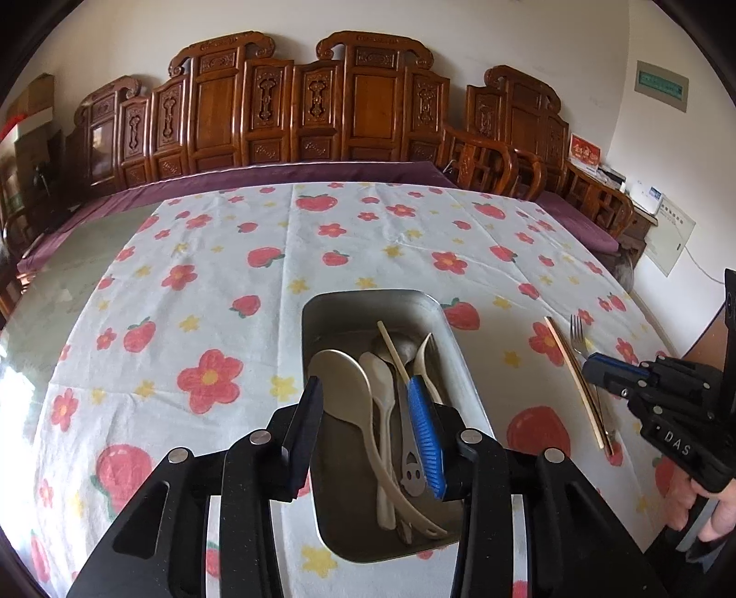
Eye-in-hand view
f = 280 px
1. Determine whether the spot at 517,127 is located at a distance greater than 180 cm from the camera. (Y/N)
N.
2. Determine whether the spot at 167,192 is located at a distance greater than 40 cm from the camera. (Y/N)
Y.
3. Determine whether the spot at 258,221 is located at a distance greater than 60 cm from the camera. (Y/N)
N.
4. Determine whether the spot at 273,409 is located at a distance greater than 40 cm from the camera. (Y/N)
N.
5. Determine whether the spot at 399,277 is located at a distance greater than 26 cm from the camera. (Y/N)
Y.
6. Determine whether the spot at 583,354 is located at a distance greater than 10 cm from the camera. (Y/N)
Y.
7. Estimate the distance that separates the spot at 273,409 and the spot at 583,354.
Measured in 3D, the distance from the spot at 273,409 to the spot at 583,354 is 36.8 cm.
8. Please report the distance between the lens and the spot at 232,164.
The spot at 232,164 sits 101.6 cm from the camera.
